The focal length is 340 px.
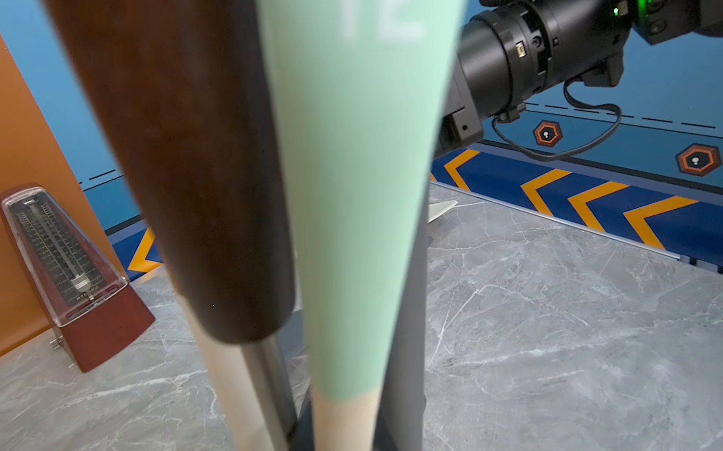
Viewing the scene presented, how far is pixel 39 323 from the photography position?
463mm

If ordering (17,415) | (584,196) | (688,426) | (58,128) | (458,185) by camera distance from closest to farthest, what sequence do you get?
(688,426)
(17,415)
(58,128)
(584,196)
(458,185)

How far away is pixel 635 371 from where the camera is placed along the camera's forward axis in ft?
1.206

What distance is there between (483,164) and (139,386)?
26.43 inches

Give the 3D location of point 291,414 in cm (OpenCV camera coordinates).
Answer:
(-1.5, 3.9, 7.4)

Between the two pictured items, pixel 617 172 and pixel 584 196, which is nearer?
pixel 617 172

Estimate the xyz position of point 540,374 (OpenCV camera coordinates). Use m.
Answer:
(0.186, 0.145, 0.368)

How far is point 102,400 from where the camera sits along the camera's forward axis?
363 millimetres

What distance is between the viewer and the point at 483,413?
33.8 cm

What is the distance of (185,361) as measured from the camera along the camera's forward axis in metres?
0.400

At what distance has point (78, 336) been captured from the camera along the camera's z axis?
1.237 ft

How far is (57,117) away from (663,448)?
0.726 meters

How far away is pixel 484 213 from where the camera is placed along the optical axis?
60.9 centimetres

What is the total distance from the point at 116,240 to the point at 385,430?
1.910 ft

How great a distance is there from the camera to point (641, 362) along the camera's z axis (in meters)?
0.374

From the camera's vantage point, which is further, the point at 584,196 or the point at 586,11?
the point at 584,196

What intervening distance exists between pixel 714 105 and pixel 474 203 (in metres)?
0.323

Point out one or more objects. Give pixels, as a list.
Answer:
- wooden-handled utensil (183, 132)
- mint handle (358, 187)
